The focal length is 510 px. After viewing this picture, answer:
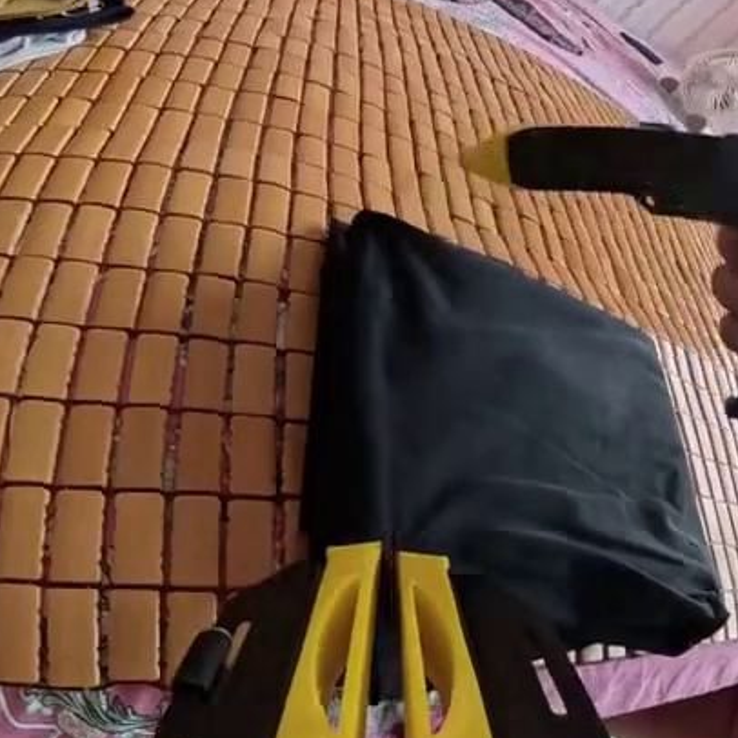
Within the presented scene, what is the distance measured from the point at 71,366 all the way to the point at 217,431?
0.071 meters

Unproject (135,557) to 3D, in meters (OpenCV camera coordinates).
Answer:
(-0.089, 0.064, 0.171)

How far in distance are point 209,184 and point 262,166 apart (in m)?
0.038

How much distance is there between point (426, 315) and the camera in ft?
0.851

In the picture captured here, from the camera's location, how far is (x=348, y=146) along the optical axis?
1.179 feet

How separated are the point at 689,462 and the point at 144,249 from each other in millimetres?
386

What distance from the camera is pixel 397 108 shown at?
418 millimetres

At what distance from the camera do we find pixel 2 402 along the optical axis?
18.4cm

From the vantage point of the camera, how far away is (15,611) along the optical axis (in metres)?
0.146

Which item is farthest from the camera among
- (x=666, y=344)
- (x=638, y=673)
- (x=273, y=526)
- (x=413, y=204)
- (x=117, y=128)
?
(x=666, y=344)

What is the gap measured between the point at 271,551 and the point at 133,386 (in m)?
0.092

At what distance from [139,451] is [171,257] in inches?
4.09

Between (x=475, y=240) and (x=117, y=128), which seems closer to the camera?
(x=117, y=128)

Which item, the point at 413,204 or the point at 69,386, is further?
the point at 413,204

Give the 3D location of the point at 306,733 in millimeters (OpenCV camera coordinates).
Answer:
(-10, 53, 63)

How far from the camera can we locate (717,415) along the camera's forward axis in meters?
0.398

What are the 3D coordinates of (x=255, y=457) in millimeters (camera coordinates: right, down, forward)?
(-47, 35, 209)

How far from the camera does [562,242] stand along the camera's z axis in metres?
0.421

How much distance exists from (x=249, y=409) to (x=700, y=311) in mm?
487

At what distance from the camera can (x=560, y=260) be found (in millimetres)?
401

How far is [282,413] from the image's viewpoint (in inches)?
8.88

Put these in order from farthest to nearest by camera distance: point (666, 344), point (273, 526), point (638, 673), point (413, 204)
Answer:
point (666, 344)
point (413, 204)
point (638, 673)
point (273, 526)
